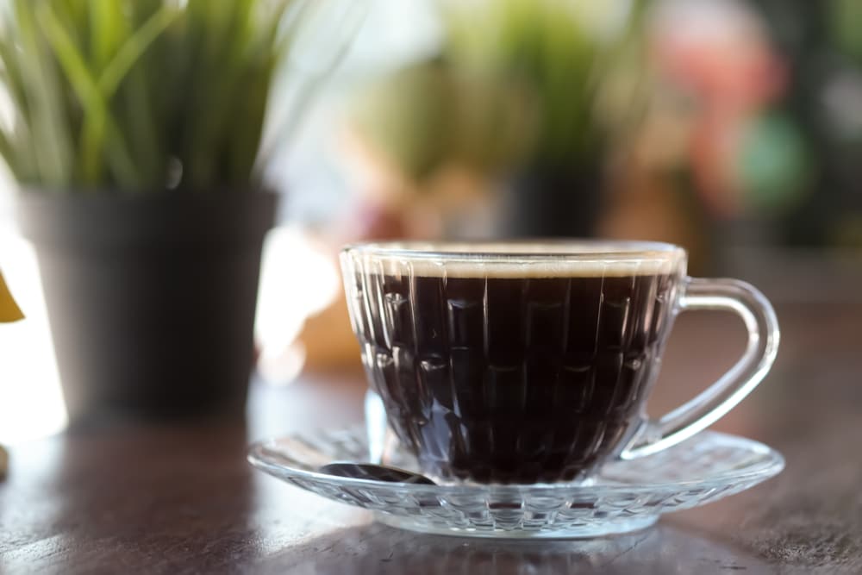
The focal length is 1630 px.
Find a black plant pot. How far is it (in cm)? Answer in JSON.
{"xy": [150, 297], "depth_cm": 59.0}
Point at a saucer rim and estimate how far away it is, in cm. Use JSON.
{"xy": [561, 486], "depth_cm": 40.1}
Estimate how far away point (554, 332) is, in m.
0.43
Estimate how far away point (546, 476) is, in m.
0.45
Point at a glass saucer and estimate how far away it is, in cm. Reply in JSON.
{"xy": [528, 505], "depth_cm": 39.8}
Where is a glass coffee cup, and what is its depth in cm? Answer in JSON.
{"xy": [538, 351], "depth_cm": 42.7}
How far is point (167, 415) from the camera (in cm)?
59.6
